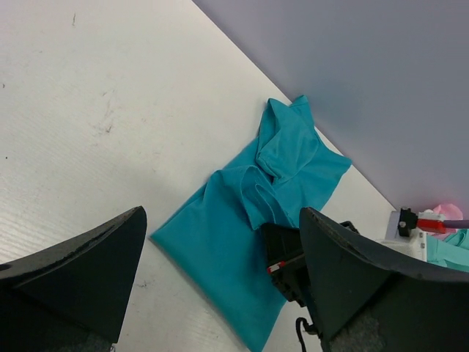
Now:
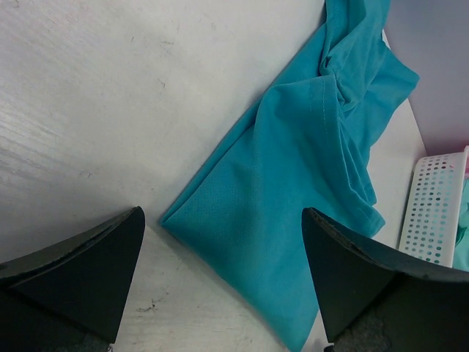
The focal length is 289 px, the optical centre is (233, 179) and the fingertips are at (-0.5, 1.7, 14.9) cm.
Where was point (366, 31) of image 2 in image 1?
[294, 135]
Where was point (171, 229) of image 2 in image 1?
[155, 241]
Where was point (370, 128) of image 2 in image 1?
[309, 194]
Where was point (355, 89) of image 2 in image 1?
[287, 170]
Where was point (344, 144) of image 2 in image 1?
[264, 200]
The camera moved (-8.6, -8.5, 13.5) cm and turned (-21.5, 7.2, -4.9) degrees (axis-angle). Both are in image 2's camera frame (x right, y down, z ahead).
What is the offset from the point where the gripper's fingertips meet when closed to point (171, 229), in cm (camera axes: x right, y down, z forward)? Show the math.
Same point in image 1: (155, 241)
Lens distortion: small
Without the rotation = (155, 241) rotated by (21.5, -7.2, 4.9) degrees = (114, 123)
Disparity in y = 123 - 229 = -106 px
Pixels from centre = 123 - 179 = -56 px
Depth = (focal length * move down - pixels from centre * move ahead) / disparity = (289 * (-8.5) - (-56) * 13.5) / (-106) = (-2456.5 - (-756)) / (-106) = -1700.5 / (-106) = 16.0 cm
Right of the camera = (x - centre x) * depth / focal length = (171 - 233) * 16.0 / 289 = -3.4 cm
Down from the camera = (y - centre y) * depth / focal length = (229 - 179) * 16.0 / 289 = 2.8 cm
Offset = (right, down, depth) - fingertips = (-3.4, 2.8, 16.0) - (-0.5, 1.7, 14.9) = (-2.9, 1.1, 1.1) cm
If I closed now, would that point be between the fingertips? maybe
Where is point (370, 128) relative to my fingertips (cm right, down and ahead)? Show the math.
Same point in image 1: (309, 194)
Lens distortion: small
Without the rotation = (309, 194) rotated by (21.5, -7.2, 4.9) degrees = (277, 88)
Disparity in x = 277 - 370 = -93 px
Pixels from centre = 277 - 233 = 44 px
Depth = (focal length * move right - pixels from centre * move ahead) / disparity = (289 * (-8.6) - 44 * 13.5) / (-93) = (-2485.4 - 594) / (-93) = -3079.4 / (-93) = 33.1 cm
Right of the camera: about 15.9 cm
Down from the camera: about -5.8 cm
Offset = (right, down, depth) - fingertips = (15.9, -5.8, 33.1) - (-0.5, 1.7, 14.9) = (16.4, -7.5, 18.2) cm
If I closed now, would that point be between the fingertips? no
